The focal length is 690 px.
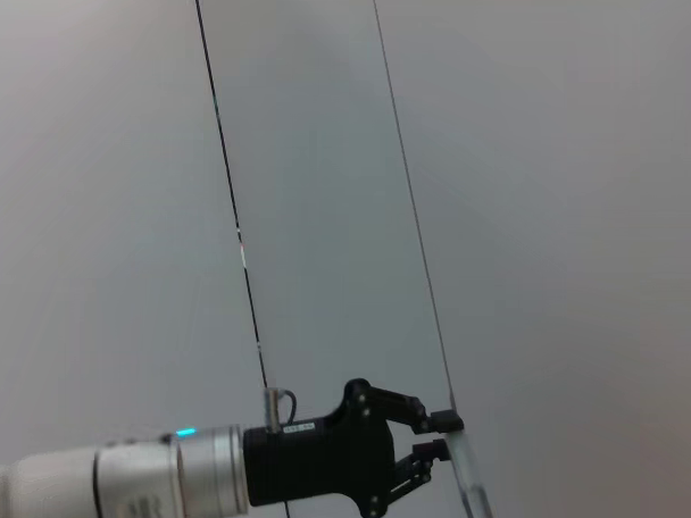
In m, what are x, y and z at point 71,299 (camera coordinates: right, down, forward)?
(-0.362, 0.053, 0.922)

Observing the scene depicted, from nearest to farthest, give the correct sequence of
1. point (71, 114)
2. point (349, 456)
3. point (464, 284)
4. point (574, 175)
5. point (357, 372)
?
point (349, 456) → point (574, 175) → point (464, 284) → point (357, 372) → point (71, 114)

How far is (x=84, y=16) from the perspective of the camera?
101.1 cm

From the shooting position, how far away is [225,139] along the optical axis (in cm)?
109.2

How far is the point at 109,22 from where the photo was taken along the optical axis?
3.386 ft

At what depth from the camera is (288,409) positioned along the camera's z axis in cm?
100.7

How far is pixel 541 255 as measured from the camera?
2.076ft

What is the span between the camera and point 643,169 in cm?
55.0

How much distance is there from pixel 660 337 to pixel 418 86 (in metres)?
0.360

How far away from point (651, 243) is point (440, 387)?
0.290m

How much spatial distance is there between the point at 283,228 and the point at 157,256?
18.8cm

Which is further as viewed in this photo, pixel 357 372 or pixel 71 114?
pixel 71 114

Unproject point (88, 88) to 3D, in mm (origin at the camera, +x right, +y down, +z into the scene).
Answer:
(-365, -243, 992)

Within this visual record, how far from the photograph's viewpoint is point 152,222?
39.63 inches

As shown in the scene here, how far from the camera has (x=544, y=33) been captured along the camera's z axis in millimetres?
614

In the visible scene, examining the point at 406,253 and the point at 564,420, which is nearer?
the point at 564,420

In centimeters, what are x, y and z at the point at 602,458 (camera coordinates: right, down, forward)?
(22.4, 17.3, 59.9)

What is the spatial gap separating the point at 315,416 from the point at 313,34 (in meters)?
0.510

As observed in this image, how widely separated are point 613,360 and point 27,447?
2.278ft

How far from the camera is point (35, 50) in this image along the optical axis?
0.961 meters

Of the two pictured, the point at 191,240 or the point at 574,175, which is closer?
the point at 574,175

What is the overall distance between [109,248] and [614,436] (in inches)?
27.20

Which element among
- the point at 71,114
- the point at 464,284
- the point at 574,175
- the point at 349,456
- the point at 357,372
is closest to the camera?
the point at 349,456
